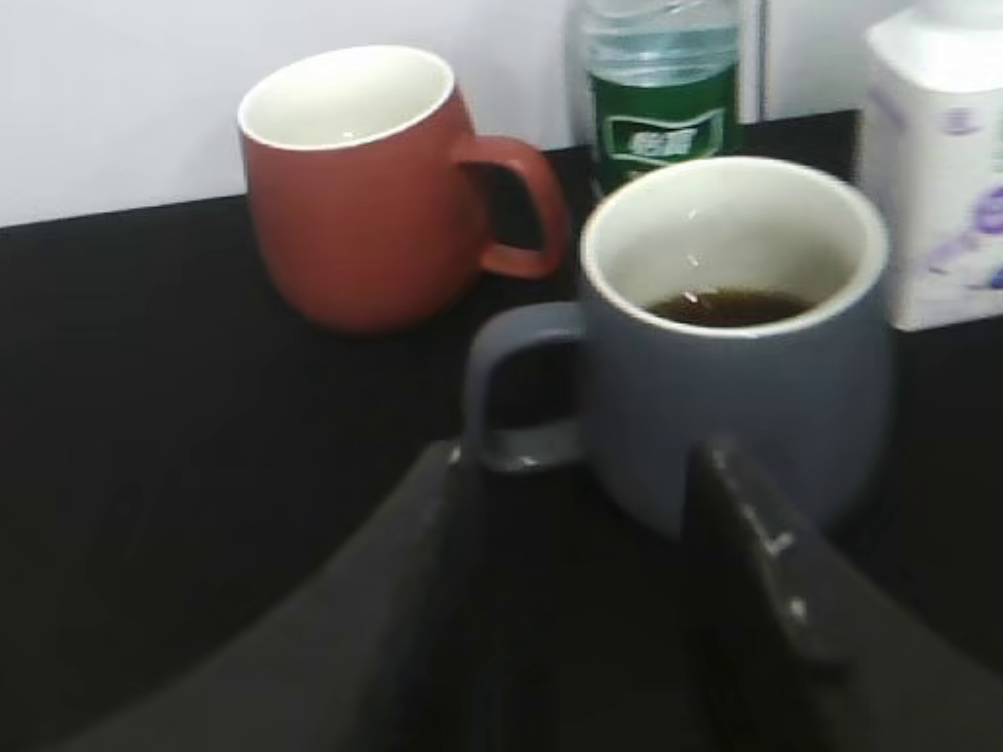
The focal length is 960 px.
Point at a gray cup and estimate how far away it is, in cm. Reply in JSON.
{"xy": [741, 365], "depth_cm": 22.3}
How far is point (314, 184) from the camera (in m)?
0.315
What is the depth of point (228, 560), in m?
0.279
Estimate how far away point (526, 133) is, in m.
0.441
